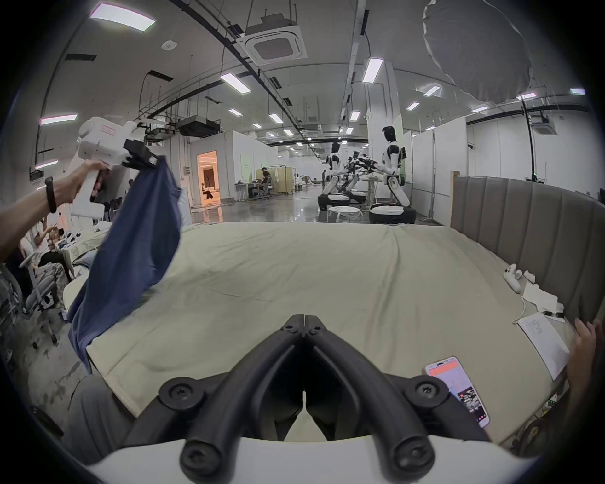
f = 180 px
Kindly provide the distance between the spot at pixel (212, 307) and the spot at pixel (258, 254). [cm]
About 32.0 centimeters.
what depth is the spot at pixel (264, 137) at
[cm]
About 779.4 centimeters.
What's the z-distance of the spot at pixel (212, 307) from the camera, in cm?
About 36.8 centimeters.
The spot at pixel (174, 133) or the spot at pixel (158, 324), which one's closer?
The spot at pixel (158, 324).
